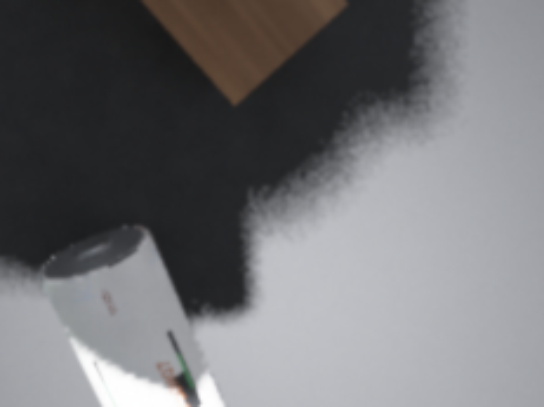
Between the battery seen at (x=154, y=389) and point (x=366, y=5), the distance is 7.2 centimeters.
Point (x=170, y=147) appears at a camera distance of 14.5 centimeters.
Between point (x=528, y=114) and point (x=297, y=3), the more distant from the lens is point (x=528, y=114).
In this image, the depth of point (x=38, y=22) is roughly 13.6 centimeters.
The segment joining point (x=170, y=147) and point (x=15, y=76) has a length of 2.6 centimeters.
